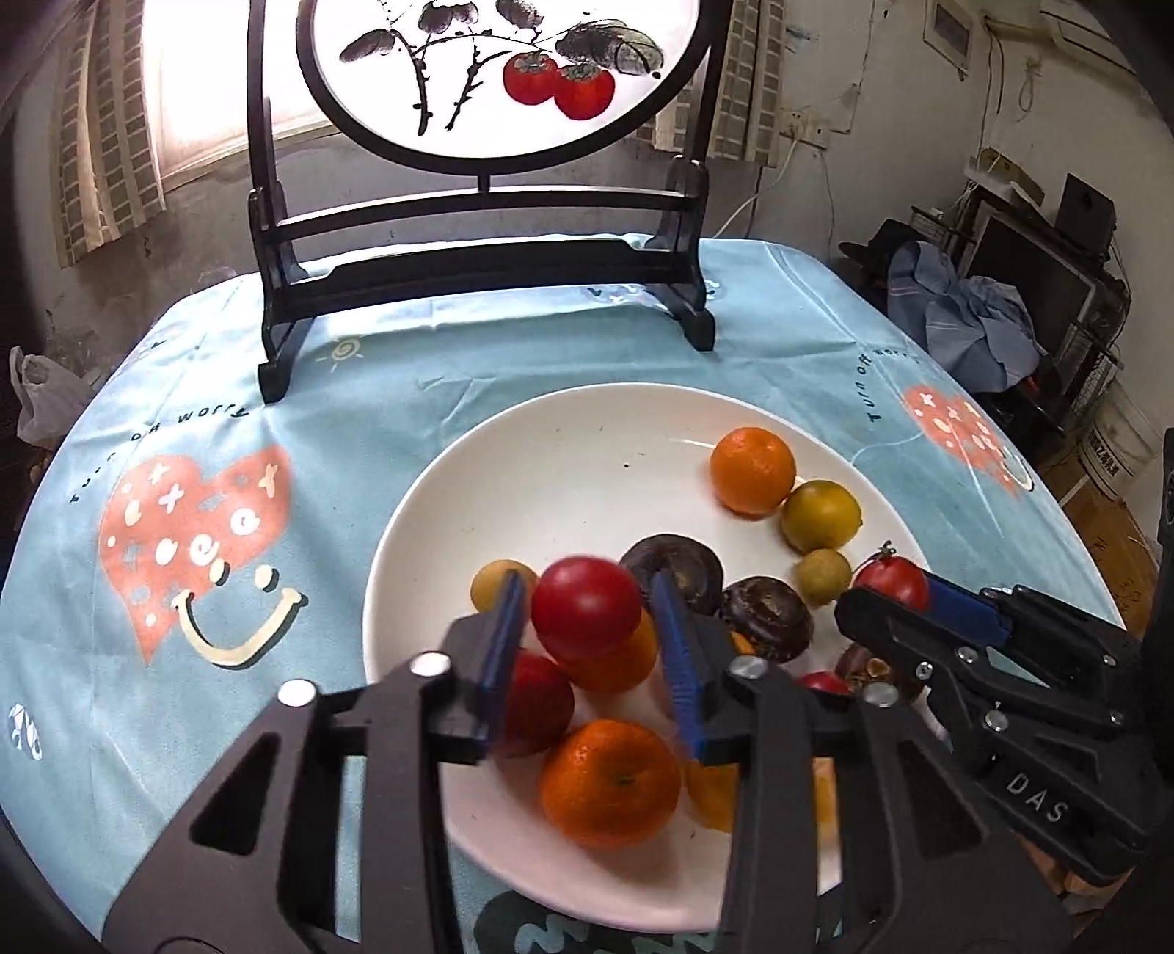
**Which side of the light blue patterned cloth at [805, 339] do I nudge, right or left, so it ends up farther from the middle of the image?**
left

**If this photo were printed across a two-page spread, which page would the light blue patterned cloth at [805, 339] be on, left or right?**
right

